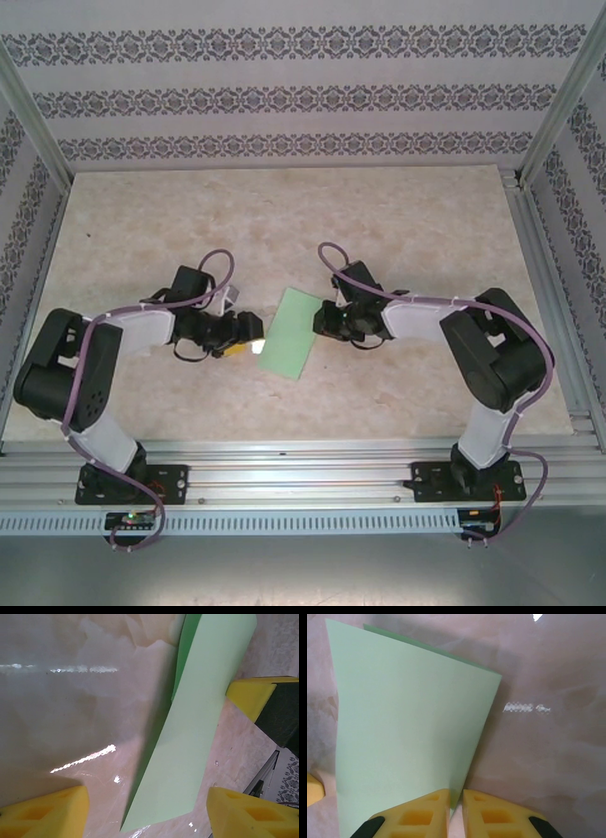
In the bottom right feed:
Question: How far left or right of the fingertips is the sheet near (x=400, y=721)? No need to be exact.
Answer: 3 cm left

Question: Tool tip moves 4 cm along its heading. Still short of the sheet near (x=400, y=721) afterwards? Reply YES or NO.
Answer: NO

